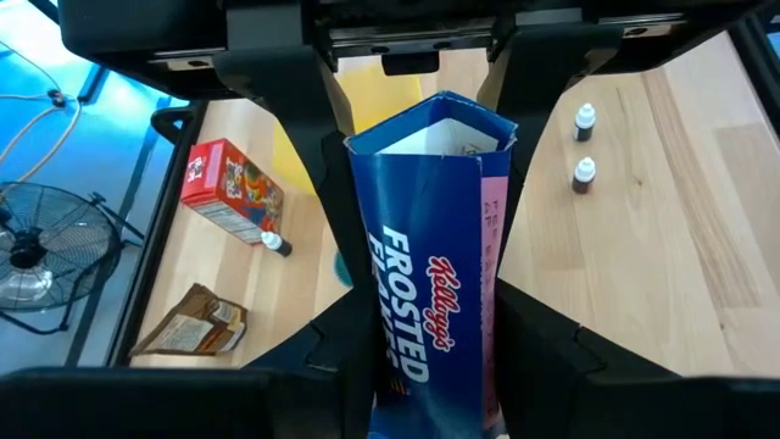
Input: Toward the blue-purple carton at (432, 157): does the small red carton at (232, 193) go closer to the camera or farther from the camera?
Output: Closer
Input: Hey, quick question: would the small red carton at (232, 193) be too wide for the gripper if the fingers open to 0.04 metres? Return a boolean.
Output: True
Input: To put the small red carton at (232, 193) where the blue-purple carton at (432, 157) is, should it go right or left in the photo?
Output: Right
